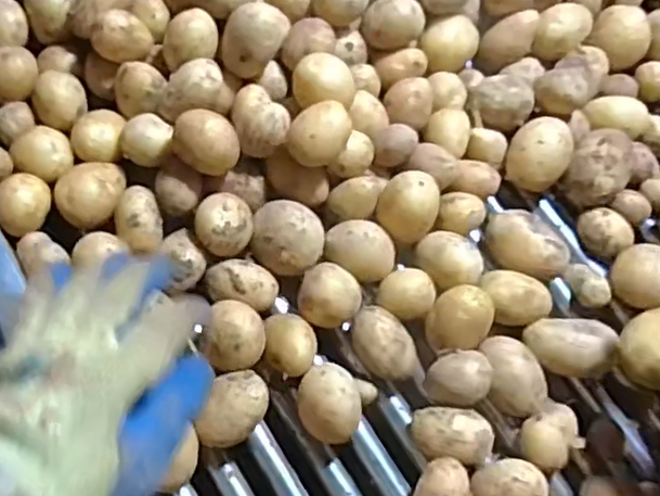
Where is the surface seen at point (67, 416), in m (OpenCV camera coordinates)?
(-0.122, 0.079, 0.314)

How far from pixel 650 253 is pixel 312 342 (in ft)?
0.805

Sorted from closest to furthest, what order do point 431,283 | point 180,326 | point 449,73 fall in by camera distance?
point 180,326, point 431,283, point 449,73

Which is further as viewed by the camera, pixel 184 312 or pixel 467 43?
pixel 467 43

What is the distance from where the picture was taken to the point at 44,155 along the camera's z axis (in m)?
0.484

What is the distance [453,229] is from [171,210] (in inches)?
8.08

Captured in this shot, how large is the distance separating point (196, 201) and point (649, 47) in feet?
1.272

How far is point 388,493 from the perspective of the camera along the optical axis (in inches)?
18.85

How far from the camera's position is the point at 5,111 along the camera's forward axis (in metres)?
0.499

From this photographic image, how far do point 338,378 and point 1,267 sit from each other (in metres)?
0.236

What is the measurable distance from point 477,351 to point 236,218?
0.183m

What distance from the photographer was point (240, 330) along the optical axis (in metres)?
0.452

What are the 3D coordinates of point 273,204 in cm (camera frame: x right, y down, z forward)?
(-4.1, -3.1, 49.7)

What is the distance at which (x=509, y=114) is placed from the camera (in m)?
0.555

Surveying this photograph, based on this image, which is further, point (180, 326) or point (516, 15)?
point (516, 15)

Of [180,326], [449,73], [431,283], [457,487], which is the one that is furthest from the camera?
[449,73]

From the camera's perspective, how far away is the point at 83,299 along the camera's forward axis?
0.366 meters

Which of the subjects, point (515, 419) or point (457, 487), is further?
point (515, 419)

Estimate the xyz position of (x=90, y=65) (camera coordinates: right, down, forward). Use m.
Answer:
(-0.187, -0.142, 0.524)

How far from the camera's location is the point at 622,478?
49.8 cm

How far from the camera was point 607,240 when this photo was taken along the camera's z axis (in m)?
0.550

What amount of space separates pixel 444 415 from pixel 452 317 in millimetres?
64

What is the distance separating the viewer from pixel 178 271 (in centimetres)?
47.1
